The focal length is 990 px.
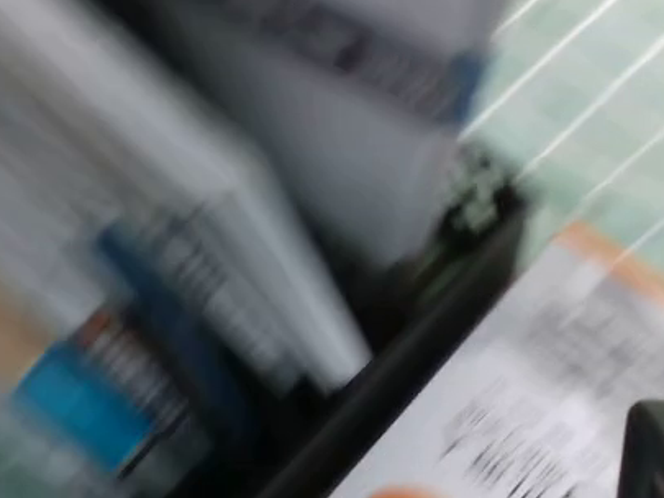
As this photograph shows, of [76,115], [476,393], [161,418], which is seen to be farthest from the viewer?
[476,393]

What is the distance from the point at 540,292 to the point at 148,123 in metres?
0.28

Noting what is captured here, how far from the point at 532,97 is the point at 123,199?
40.5 cm

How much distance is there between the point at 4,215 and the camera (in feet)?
1.02

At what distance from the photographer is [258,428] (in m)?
0.45

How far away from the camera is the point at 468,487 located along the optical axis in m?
0.46

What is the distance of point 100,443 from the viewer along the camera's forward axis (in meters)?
0.37

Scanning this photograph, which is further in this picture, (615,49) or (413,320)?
(615,49)

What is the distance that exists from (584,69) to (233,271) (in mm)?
388

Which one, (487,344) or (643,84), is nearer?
(487,344)

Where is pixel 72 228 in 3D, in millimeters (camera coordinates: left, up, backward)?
(78, 6, -301)

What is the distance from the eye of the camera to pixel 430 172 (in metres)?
0.47

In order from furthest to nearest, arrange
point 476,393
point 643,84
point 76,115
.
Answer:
point 643,84
point 476,393
point 76,115

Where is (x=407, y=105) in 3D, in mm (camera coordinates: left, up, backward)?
(-33, 63, -437)

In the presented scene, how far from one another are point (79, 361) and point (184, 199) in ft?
0.23

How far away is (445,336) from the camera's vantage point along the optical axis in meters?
0.48

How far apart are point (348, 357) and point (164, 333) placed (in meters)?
0.10

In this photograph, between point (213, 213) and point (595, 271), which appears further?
point (595, 271)

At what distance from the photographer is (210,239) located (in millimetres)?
315

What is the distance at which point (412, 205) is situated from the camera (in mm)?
487

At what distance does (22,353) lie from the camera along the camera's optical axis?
0.30 m

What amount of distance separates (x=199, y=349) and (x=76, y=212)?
3.23 inches

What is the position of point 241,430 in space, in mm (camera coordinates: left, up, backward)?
(39, -79, -437)
